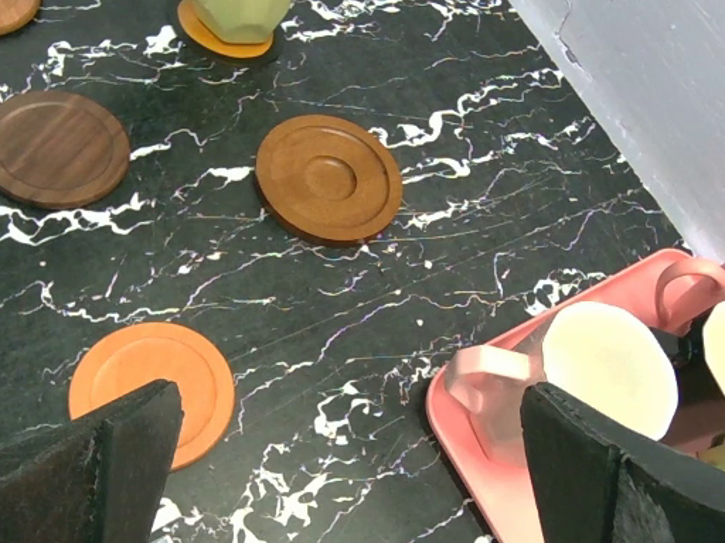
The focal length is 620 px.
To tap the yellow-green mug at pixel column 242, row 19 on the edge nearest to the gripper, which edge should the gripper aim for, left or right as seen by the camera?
Right

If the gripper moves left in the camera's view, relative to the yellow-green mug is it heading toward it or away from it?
Toward it

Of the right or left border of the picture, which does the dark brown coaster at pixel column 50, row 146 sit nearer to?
Left

